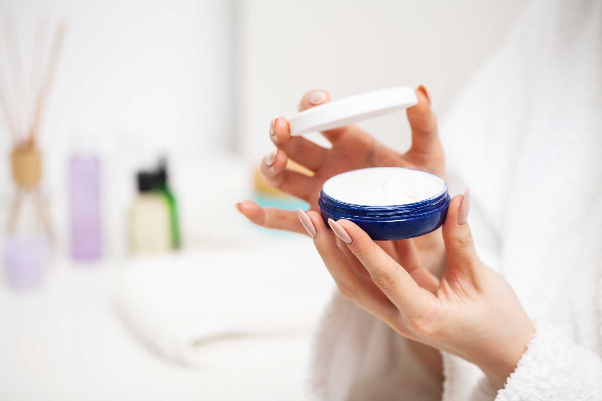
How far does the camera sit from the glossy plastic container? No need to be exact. Close to 19 inches.
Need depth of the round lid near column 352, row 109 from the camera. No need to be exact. Depth: 19 inches.
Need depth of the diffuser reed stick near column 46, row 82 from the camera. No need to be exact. Around 38 inches.
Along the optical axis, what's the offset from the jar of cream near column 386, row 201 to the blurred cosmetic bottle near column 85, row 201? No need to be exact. by 17 inches
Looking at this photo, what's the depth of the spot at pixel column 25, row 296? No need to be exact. Depth: 33 inches.
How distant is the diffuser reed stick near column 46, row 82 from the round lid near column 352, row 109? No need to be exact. Close to 23 inches.
